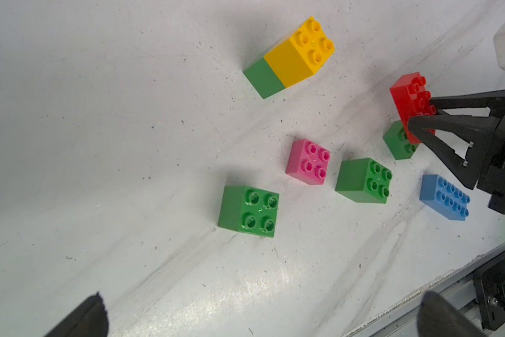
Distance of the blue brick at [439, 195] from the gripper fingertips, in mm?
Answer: 358 mm
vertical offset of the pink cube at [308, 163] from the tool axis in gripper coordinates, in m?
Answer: Down by 0.07 m
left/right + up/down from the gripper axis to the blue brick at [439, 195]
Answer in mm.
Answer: Right by 221 mm, down by 151 mm
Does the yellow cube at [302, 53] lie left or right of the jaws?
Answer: Right
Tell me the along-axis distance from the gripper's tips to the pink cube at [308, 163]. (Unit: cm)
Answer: 18 cm
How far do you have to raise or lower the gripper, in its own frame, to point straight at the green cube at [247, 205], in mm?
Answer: Down by 69 mm
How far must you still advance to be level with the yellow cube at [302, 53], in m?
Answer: 0.17 m
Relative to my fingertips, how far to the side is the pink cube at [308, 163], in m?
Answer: Right by 0.05 m
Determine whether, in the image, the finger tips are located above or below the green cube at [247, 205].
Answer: Below
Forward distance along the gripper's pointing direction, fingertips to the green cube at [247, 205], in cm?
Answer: 12 cm
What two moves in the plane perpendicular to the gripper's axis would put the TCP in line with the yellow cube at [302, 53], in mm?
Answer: Right by 39 mm, up by 25 mm
